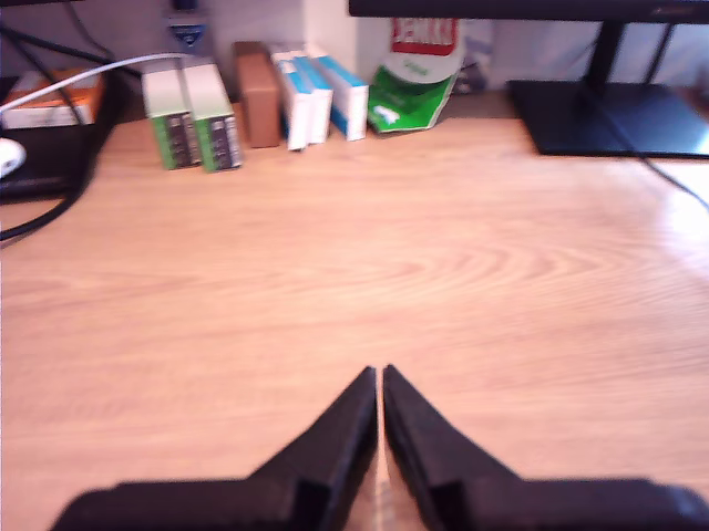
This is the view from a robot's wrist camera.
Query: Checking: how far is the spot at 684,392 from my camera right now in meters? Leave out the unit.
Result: 0.267
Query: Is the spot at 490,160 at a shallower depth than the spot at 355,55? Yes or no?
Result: Yes.
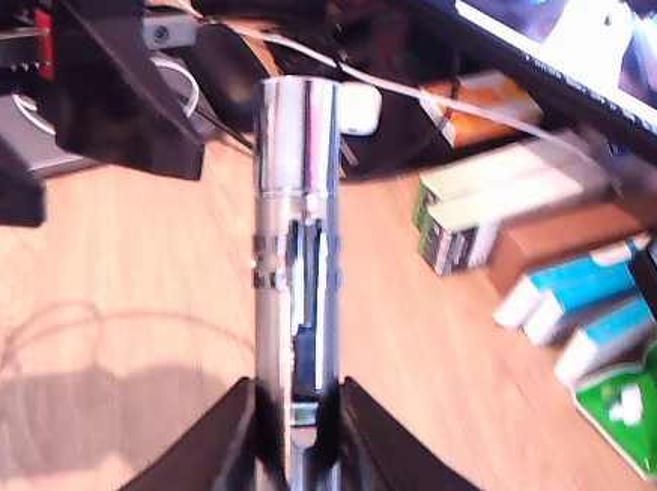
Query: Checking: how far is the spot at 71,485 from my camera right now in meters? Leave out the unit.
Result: 0.412
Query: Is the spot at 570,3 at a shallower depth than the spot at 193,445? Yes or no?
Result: No.
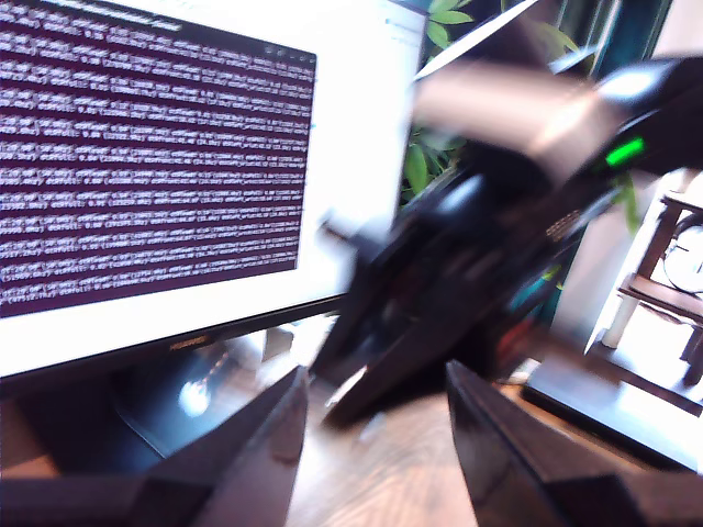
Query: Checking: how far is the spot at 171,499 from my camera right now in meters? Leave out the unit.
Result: 0.063
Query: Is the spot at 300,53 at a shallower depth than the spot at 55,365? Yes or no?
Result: No.
